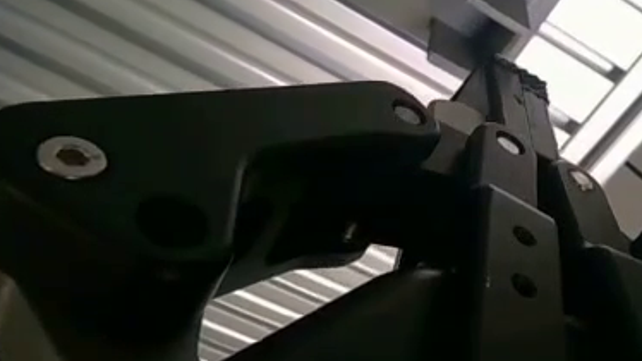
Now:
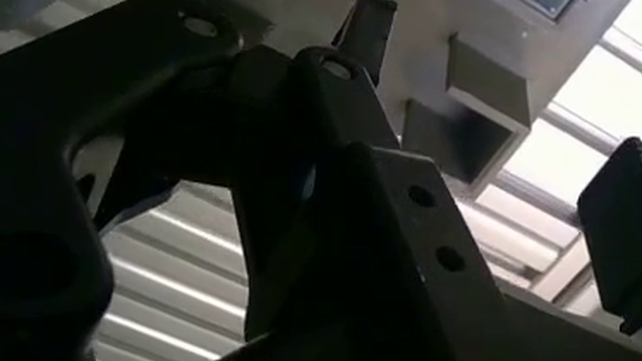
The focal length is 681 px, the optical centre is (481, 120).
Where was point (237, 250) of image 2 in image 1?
hidden
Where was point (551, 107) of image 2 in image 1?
[545, 26]
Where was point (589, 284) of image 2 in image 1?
hidden
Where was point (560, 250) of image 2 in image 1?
hidden
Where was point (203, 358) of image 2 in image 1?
hidden
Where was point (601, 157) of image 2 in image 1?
[586, 69]
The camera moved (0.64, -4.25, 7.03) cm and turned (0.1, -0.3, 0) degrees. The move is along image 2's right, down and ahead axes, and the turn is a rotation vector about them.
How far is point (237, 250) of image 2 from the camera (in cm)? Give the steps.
Match in image 1: hidden, so can't triangulate
Depth by eye ≈ 32.2 cm
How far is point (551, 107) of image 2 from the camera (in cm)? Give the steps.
Match in image 1: (545, 26)
Lens distortion: small
With the camera's turn undone = (545, 26) rotated by (-0.1, 0.3, 0) degrees = (549, 27)
Parallax in y = 27 − 107 = -80 px
Pixels from centre = 27 − 120 = -93 px
Depth = (focal length × move down − pixels from centre × move ahead) ÷ parallax = (681 × (-4.25) − (-93) × 7.03) ÷ (-80) = (-2894.25 − (-653.79)) ÷ (-80) = -2240.46 ÷ (-80) = 28.0 cm
